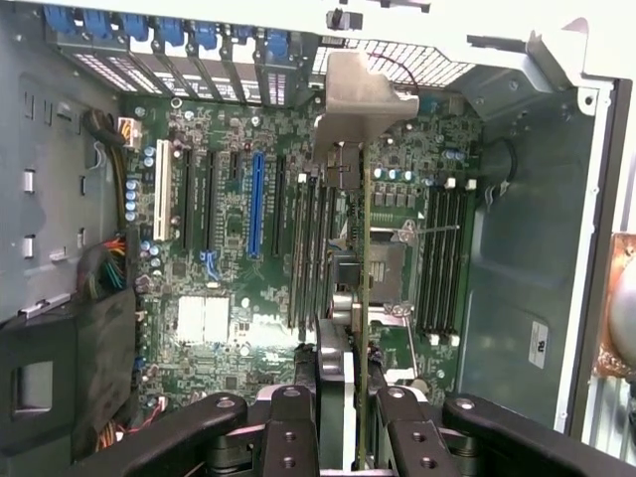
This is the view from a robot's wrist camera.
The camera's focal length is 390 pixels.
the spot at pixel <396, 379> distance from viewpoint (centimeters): 33.1
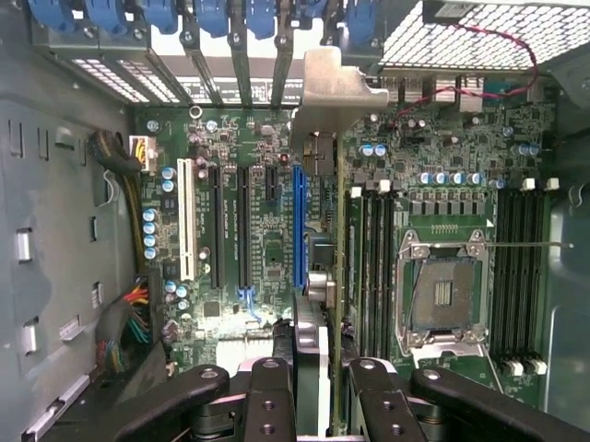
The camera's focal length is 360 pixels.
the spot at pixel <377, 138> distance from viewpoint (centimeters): 27.5
